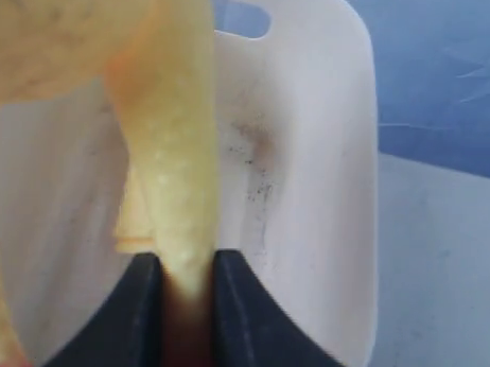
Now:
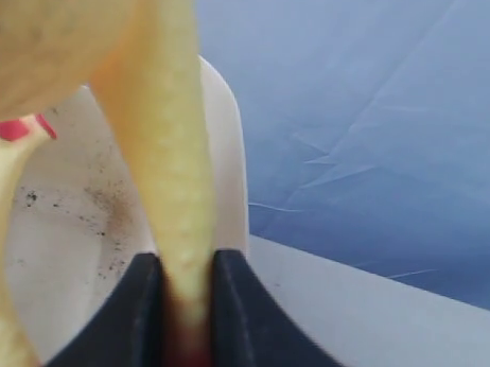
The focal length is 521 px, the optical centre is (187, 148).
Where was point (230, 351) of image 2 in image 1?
on the gripper
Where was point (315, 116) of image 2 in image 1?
[467, 28]
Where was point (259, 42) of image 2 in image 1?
out of view
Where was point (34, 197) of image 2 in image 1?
hidden
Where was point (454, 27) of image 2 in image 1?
out of view
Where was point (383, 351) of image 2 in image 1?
out of view
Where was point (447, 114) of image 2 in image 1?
out of view
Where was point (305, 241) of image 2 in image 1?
[462, 158]
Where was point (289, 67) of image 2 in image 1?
out of view
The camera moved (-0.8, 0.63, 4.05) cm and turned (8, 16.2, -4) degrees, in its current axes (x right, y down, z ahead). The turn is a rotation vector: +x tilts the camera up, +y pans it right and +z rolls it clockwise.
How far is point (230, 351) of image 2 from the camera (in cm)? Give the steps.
In image 1: it moves with the camera, so can't triangulate
Depth ≈ 8.5 cm
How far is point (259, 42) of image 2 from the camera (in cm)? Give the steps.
In image 1: out of view, so can't triangulate
Depth ≈ 42.6 cm
